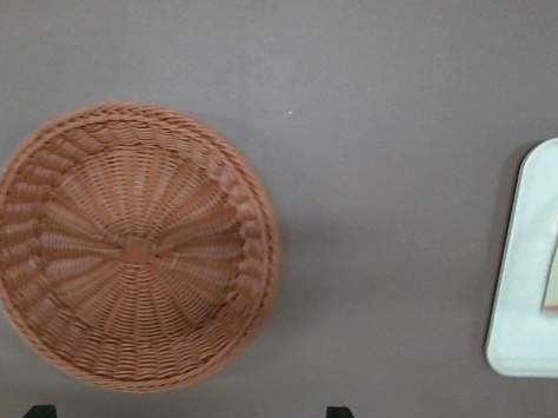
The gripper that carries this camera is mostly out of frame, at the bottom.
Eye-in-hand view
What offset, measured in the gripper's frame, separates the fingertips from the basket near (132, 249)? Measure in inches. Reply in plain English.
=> 3.5 inches left, 0.7 inches up and 13.2 inches forward in the hand's frame.
